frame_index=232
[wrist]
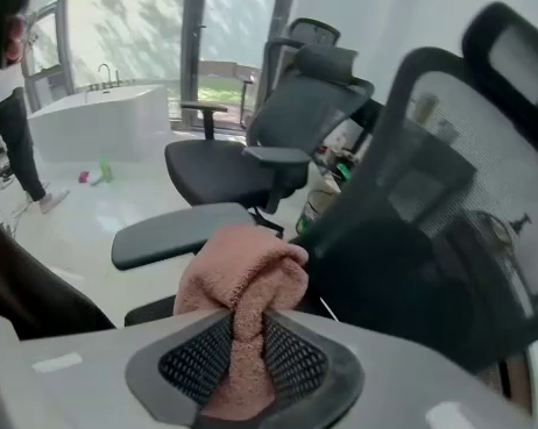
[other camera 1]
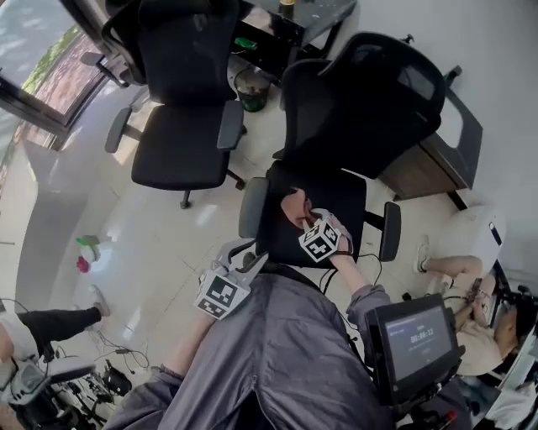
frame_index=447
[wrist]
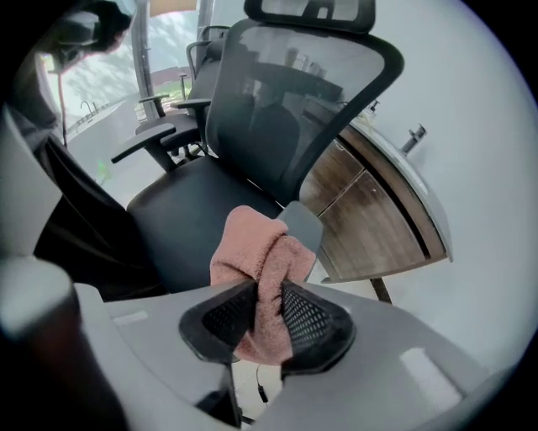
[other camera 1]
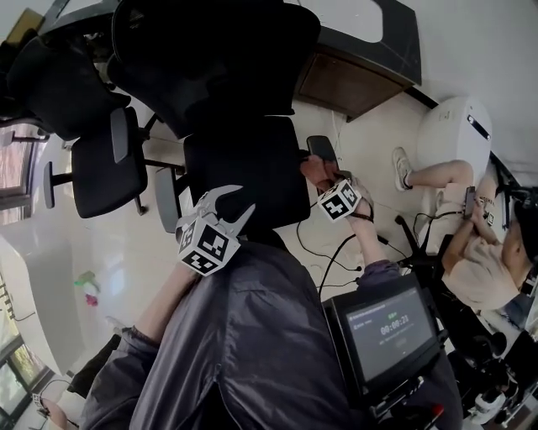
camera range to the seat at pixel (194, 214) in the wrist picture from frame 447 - 38.9 centimeters
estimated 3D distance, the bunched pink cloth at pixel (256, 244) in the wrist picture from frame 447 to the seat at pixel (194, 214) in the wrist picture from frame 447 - 37.5 centimeters
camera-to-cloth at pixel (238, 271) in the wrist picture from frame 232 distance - 9.9 centimeters
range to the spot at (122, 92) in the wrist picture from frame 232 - 105.5 centimeters
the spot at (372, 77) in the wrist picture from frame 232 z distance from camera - 118.7 centimeters
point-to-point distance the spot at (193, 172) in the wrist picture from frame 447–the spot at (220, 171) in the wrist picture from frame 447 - 11.9 centimeters
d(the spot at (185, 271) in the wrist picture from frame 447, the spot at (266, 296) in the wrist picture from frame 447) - 33.0 centimeters
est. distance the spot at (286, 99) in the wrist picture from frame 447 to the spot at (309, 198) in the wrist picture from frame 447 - 49.3 centimeters
